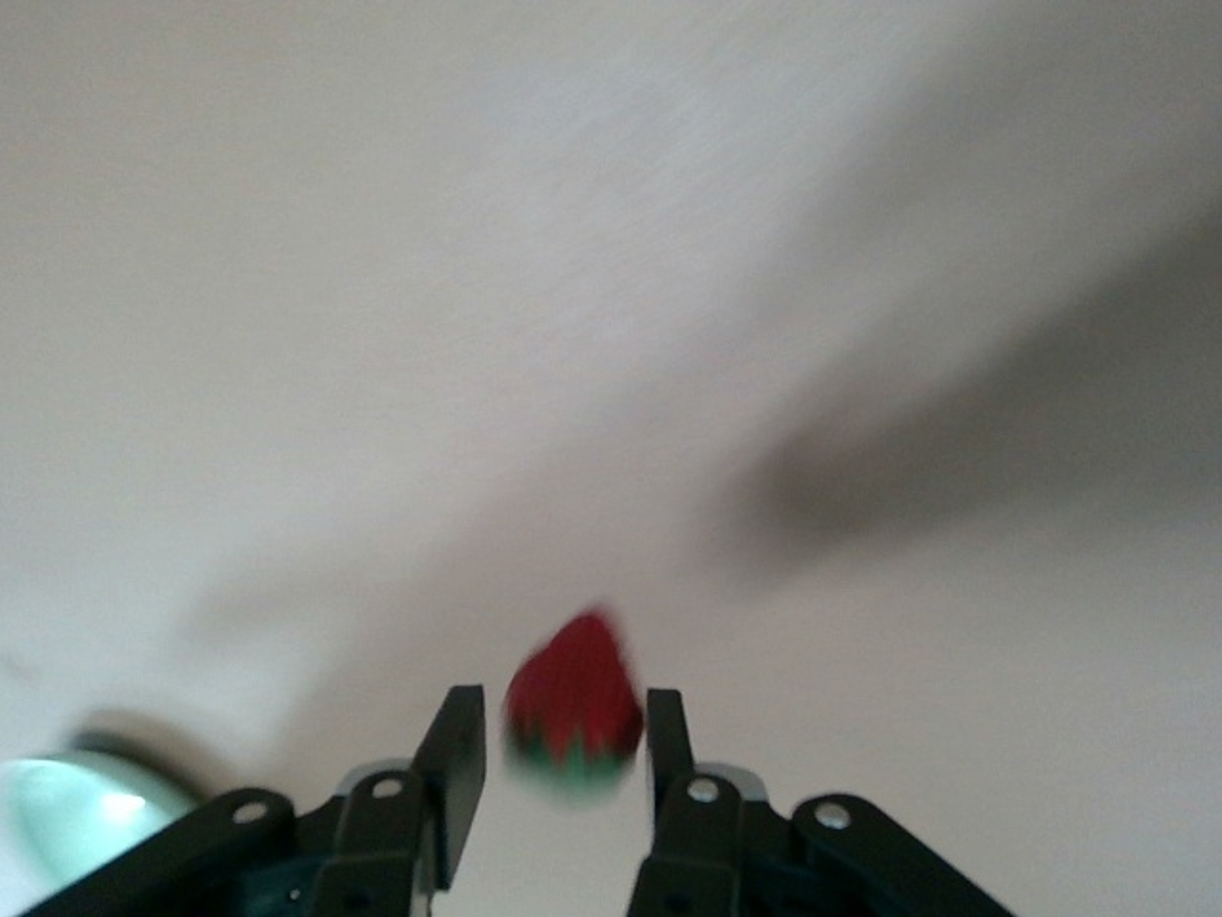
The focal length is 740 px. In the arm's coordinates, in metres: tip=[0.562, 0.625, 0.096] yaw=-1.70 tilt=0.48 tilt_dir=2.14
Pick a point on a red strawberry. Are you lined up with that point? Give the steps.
Red strawberry: pixel (569, 696)
Going straight down, the gripper lands at: (689, 529)
Error right in the picture ≈ 0.004 m
Error up in the picture ≈ 0.017 m (measured parallel to the ground, though from here the point appears below the landing spot)
Picture right, in the arm's axes = (cos(yaw), sin(yaw)) = (cos(-1.70), sin(-1.70)) = (-0.129, -0.992)
Picture up, in the arm's axes = (-sin(yaw), cos(yaw)) = (0.992, -0.129)
Move = error right × picture right + error up × picture up = 0.004 × (-0.129, -0.992) + 0.017 × (0.992, -0.129) = (0.016, -0.006) m
New position = tip + move = (0.562, 0.625) + (0.016, -0.006) = (0.578, 0.619) m
Length of the move = √(0.016² + (-0.006)²) = 0.017 m
Lined up (within 0.02 m)? 0.017 < 0.02, so yes
